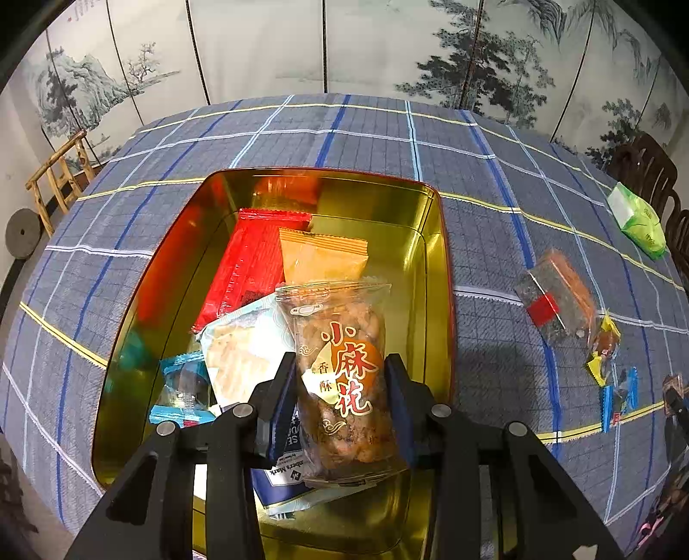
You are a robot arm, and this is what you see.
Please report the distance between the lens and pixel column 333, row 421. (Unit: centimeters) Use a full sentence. The z-distance from the camera to pixel column 333, row 421 is 9.0 cm.
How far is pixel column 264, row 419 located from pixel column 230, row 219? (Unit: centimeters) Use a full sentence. distance from pixel column 264, row 419 to pixel column 230, row 219 is roughly 18.1 cm
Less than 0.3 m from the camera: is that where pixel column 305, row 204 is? Yes.
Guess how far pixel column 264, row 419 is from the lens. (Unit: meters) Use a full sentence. In this image, the depth of pixel column 264, row 419 is roughly 0.070 m.
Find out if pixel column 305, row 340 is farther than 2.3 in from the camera Yes.
